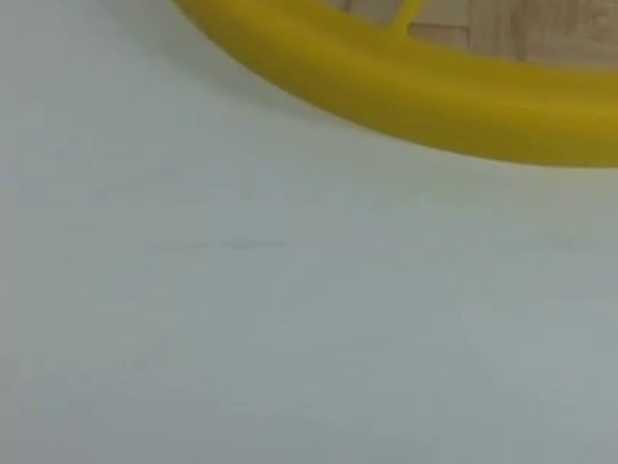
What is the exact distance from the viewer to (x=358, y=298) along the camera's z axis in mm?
269

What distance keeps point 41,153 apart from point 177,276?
46 mm

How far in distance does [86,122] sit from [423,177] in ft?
0.25

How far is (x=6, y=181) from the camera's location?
28.6cm

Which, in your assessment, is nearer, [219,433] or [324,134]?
[219,433]

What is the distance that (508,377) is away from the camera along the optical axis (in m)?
0.26

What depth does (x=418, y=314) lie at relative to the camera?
0.27m

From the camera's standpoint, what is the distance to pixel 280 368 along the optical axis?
10.03 inches

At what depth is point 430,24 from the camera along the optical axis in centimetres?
30.3

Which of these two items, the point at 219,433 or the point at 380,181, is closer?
the point at 219,433

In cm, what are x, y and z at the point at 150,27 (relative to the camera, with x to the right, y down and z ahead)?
(-3.8, -5.0, 32.6)

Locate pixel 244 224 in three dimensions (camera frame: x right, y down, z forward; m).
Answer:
(-0.013, -0.002, 0.281)

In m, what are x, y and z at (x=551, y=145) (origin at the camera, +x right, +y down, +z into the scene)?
(0.055, -0.020, 0.297)

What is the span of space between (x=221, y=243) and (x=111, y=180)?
3.0 cm

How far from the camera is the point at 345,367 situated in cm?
25.6

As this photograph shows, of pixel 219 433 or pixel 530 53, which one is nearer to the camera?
pixel 219 433

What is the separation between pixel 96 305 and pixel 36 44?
0.08 meters

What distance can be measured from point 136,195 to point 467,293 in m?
0.07

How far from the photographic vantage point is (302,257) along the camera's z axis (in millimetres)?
276

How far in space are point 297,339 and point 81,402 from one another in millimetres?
43

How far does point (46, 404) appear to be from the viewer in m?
0.25
